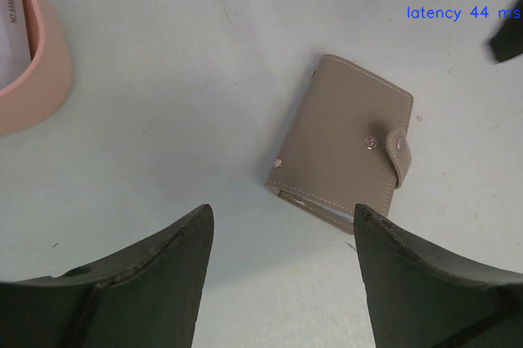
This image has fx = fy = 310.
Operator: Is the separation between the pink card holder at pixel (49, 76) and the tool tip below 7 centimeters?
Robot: Nope.
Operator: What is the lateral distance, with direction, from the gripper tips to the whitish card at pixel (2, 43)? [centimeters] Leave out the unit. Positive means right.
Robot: -15.2
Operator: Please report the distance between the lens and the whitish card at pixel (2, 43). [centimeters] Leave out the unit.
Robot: 16.8
